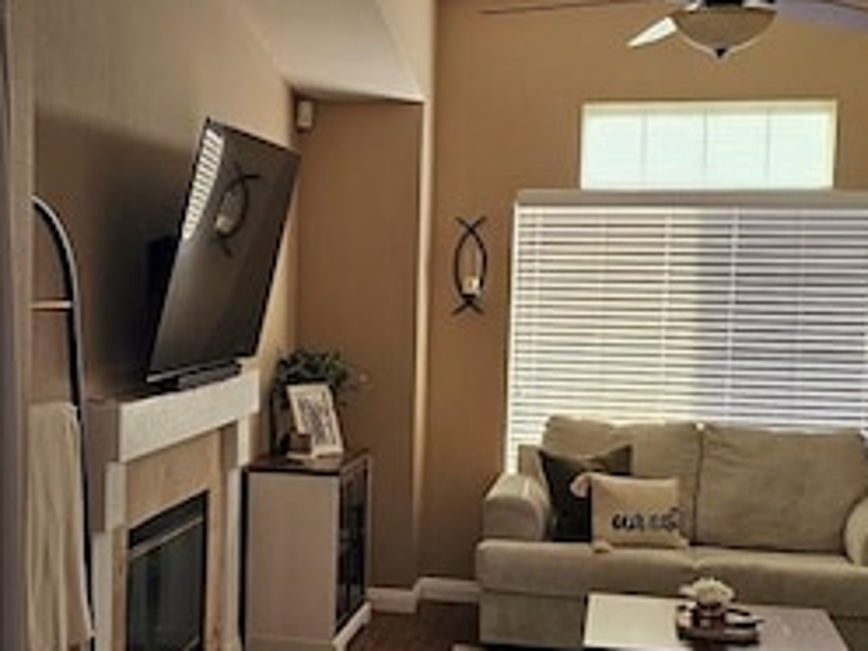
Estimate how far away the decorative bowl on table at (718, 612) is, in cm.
446.9
